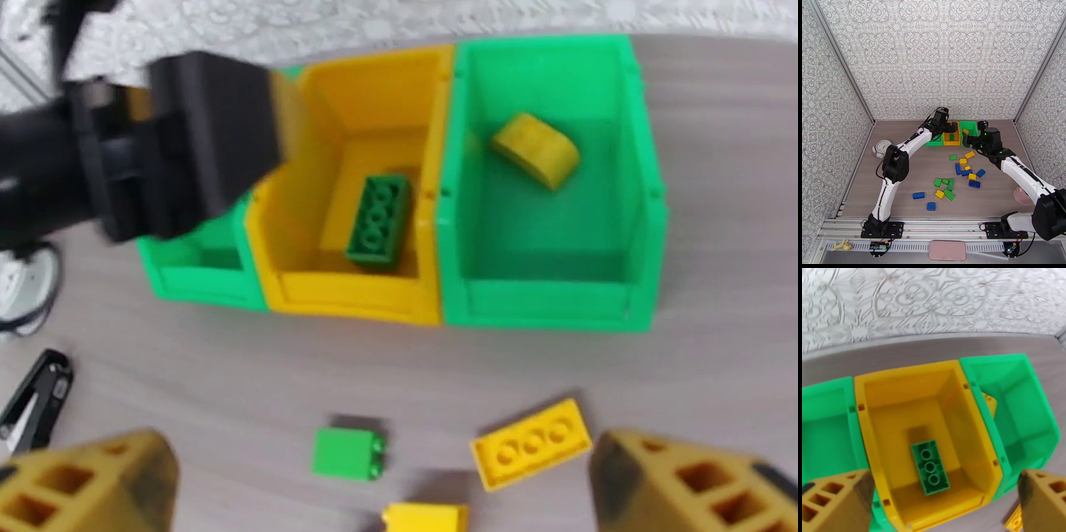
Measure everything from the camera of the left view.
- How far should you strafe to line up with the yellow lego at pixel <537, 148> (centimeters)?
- That's 9.9 centimeters right.
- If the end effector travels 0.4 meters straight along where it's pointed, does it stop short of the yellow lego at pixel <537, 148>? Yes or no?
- No.
